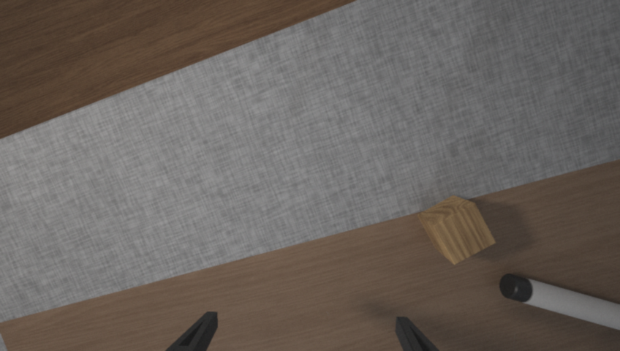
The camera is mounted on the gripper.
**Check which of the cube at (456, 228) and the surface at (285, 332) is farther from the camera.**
the surface at (285, 332)

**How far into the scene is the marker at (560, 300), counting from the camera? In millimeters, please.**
189 mm

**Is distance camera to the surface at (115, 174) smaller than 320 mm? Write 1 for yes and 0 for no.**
1

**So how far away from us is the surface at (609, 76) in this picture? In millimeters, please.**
189 mm

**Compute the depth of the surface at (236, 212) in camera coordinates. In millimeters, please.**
203 mm

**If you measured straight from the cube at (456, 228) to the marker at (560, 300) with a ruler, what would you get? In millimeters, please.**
93 mm

